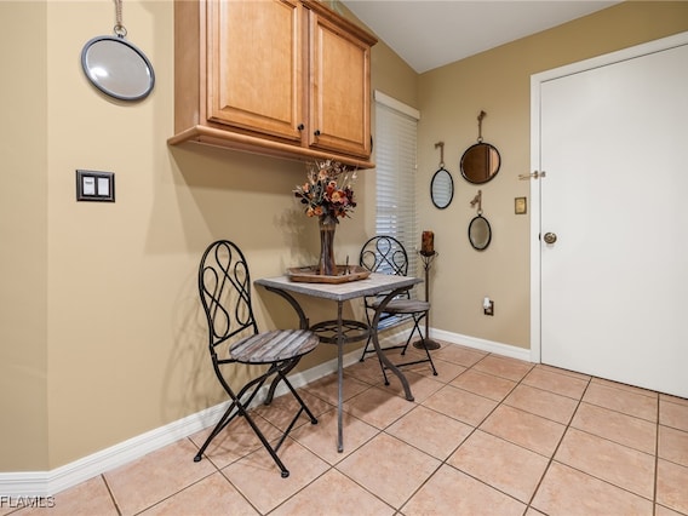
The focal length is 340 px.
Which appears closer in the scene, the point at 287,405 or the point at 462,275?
the point at 287,405

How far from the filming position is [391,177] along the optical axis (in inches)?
122

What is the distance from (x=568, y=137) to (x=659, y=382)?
5.79 feet

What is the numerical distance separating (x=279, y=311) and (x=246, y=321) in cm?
24

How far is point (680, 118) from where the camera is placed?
6.58 feet

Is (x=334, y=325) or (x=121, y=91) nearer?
(x=121, y=91)

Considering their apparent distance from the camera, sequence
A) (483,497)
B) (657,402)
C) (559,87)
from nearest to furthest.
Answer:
(483,497)
(657,402)
(559,87)

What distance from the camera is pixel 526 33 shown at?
2.57 m

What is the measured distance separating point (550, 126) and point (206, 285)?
2630 mm

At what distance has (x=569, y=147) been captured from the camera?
2409mm

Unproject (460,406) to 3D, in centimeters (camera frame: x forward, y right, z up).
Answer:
(204, 71, -90)

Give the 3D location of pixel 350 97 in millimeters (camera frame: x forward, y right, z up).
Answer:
(2117, 46, 996)

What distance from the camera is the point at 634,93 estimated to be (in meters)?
2.16

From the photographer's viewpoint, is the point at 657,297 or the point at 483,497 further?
the point at 657,297

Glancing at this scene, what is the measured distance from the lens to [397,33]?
110 inches

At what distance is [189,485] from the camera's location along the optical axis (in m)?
1.47

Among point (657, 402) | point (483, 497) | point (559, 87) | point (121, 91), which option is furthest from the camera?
point (559, 87)

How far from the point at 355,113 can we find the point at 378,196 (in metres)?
0.92

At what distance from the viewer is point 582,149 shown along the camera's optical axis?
2.36m

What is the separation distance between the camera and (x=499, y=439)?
1.71m

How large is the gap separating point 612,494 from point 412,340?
6.54 feet

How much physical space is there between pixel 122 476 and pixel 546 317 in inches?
110

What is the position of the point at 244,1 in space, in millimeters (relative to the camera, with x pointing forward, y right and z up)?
(1609, -461, 1192)
